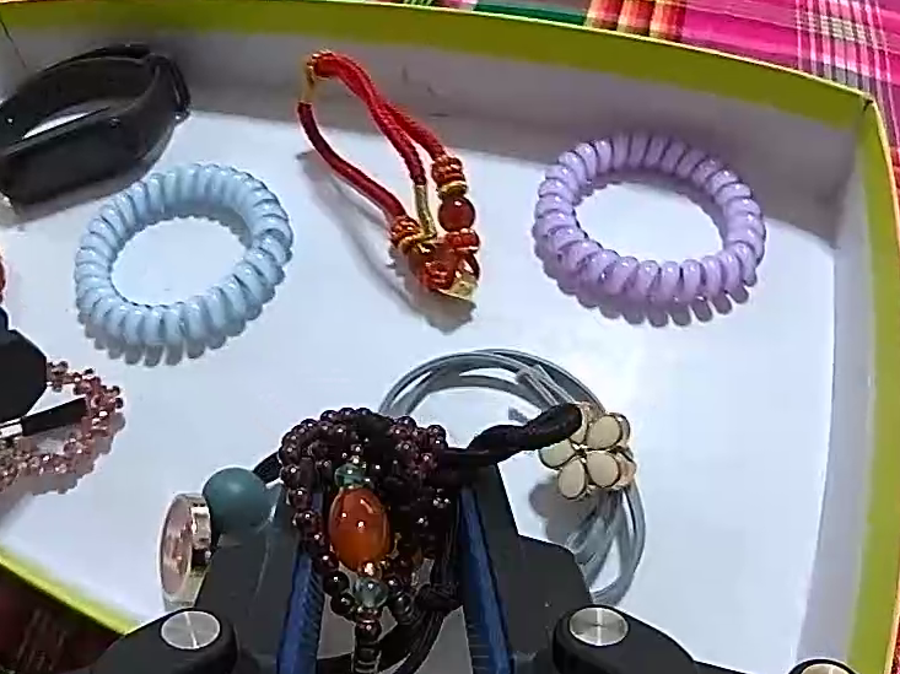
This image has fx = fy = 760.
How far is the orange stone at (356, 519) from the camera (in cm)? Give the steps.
Physical size ≈ 1.3 cm
Opposite edges: (354, 485), (361, 571)
Apparent size = √((361 − 354)² + (571 − 485)²) = 86 px
Depth = focal length × physical size ÷ apparent size = 760 × 1.3 ÷ 86 = 11.5 cm
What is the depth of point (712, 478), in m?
0.133
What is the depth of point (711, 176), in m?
0.168
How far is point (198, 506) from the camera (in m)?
0.125
